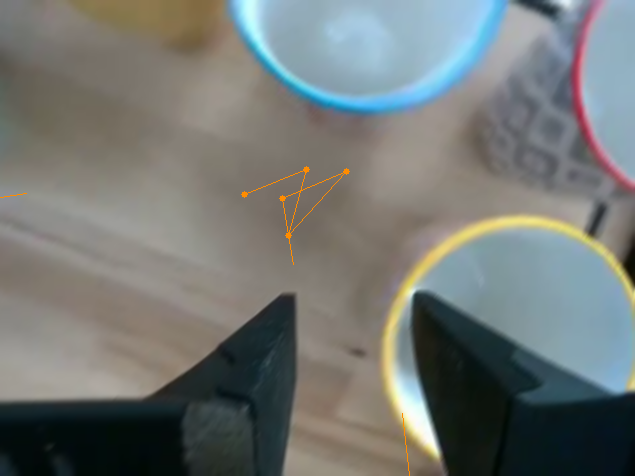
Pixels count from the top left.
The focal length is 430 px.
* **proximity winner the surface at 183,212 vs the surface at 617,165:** The surface at 617,165
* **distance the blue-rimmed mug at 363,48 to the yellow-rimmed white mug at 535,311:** 9.6 centimetres
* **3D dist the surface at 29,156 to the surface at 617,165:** 26.9 centimetres
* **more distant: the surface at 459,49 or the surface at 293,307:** The surface at 459,49
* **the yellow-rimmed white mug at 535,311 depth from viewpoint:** 13.3 centimetres
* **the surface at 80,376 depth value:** 28.8 centimetres
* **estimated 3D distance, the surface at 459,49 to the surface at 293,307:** 9.1 centimetres
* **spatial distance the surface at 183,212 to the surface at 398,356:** 15.0 centimetres
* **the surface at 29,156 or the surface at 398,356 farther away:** The surface at 29,156
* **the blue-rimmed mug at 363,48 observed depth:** 12.6 centimetres
